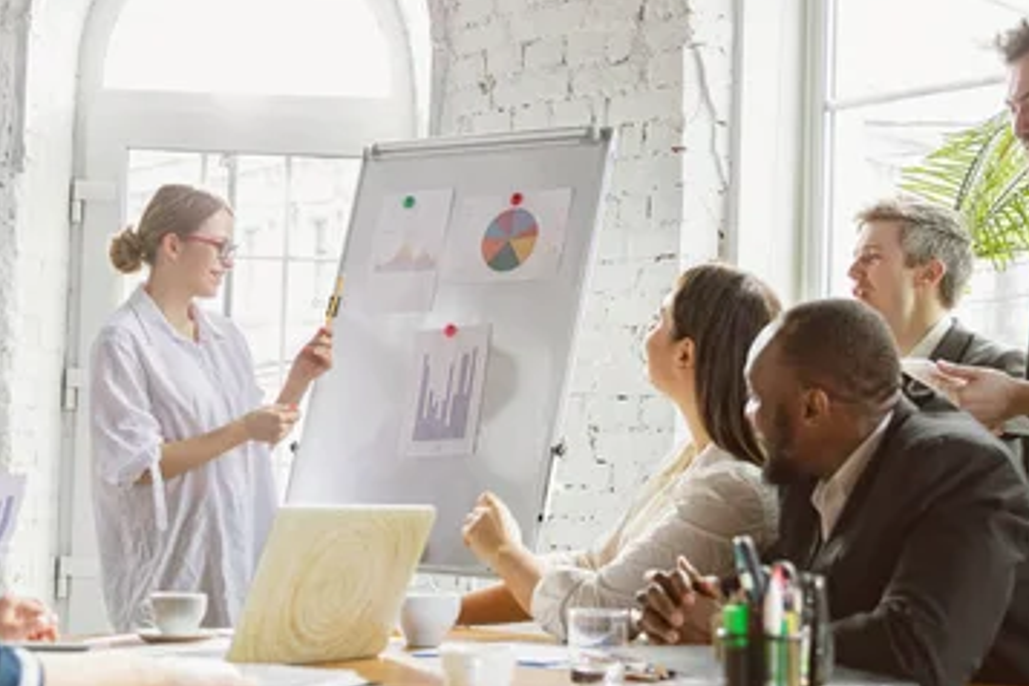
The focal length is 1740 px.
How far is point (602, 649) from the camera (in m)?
2.169
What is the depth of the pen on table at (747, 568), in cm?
162.9
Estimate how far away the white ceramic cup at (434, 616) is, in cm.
252.3
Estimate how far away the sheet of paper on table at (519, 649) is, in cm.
238.1
